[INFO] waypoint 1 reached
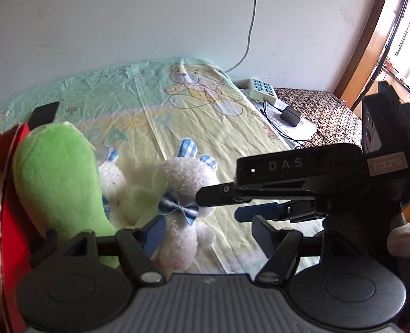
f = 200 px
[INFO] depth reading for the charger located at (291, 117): 60.4 cm
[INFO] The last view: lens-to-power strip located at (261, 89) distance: 65.7 cm
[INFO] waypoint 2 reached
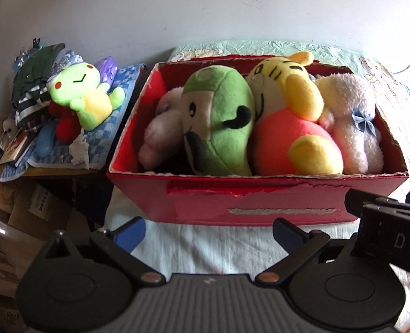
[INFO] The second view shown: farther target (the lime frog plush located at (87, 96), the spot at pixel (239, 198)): the lime frog plush located at (87, 96)
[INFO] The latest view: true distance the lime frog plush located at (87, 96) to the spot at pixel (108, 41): 36.6 cm
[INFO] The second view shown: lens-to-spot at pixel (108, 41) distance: 56.3 cm
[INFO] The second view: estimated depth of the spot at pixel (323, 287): 4.7 cm
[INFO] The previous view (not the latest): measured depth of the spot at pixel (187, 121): 35.8 cm
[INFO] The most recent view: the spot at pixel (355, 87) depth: 14.2 cm
